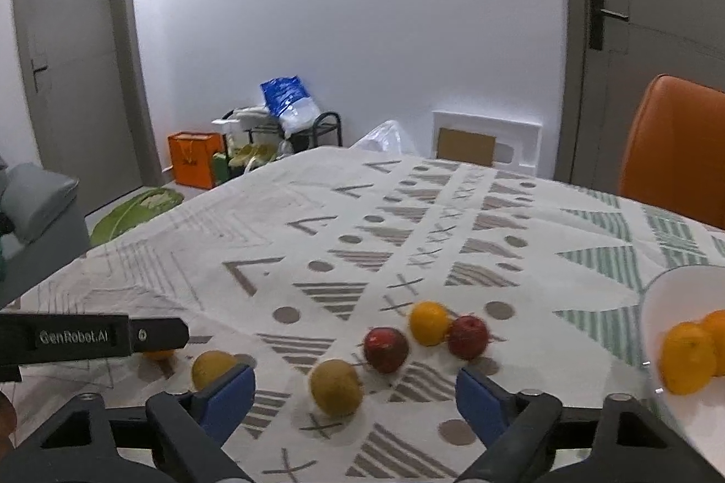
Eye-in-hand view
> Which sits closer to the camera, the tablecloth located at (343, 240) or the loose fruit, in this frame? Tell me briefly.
I'd say the loose fruit.
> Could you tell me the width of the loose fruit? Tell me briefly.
I'd put it at 2.5 centimetres.
